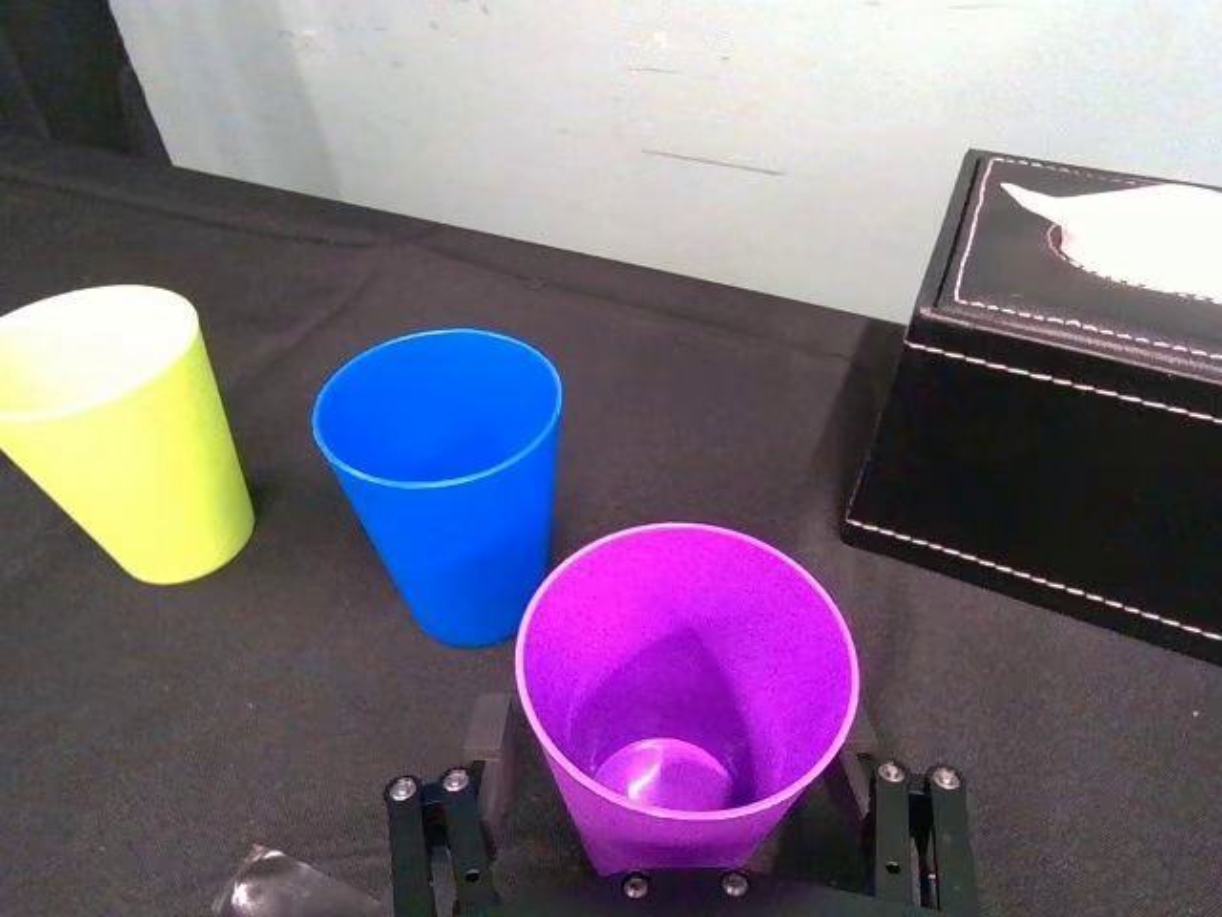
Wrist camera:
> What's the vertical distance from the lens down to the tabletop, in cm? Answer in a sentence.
It's 20.3 cm up.
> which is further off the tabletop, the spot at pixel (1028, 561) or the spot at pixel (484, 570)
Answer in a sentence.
The spot at pixel (484, 570) is higher.
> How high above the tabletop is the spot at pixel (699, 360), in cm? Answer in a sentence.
It's 0.0 cm up.
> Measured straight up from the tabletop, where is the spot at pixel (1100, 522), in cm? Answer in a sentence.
Its height is 4.2 cm.
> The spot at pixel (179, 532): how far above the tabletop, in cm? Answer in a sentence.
Its height is 2.5 cm.
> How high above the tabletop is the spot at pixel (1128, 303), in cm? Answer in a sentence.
Its height is 9.5 cm.
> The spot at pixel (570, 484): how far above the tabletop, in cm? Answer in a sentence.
Its height is 0.0 cm.
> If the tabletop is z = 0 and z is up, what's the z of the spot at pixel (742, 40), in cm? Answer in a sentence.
Its height is 4.8 cm.
